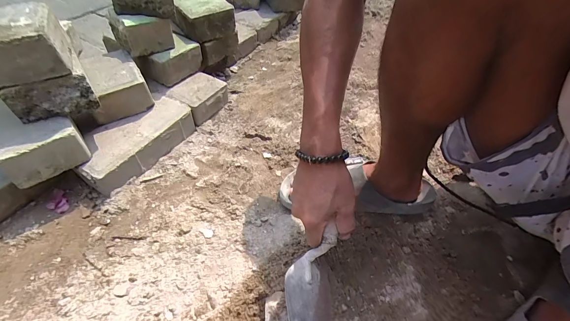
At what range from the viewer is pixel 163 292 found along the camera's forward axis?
1.370 ft

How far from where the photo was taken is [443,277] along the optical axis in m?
0.443

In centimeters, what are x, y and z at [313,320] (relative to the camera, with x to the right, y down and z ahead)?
(3.4, 19.4, 36.3)

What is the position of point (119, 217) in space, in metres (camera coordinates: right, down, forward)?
(-0.267, 0.093, 0.485)

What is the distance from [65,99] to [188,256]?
0.959 ft

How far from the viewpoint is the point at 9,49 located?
1.192ft

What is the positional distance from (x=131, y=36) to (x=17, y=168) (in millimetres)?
279

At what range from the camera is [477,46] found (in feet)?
0.760

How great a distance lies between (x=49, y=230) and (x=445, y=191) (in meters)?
0.669

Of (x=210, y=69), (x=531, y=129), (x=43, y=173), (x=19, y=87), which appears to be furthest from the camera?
(x=210, y=69)

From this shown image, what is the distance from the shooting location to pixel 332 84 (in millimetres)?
347

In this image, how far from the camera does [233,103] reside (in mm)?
679

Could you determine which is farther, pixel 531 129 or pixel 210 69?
pixel 210 69

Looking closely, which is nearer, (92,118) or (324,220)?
(324,220)

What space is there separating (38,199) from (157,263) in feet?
0.785

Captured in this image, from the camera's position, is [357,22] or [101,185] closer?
[357,22]

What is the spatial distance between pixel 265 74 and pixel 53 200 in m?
0.519

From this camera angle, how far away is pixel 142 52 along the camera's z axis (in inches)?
22.54

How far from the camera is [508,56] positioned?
0.764ft

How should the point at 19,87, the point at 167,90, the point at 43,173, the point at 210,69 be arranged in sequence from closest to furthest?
the point at 19,87, the point at 43,173, the point at 167,90, the point at 210,69

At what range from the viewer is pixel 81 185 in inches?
20.18

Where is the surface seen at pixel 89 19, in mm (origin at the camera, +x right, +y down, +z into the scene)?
(-503, -362, 773)

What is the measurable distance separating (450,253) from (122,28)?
665 mm
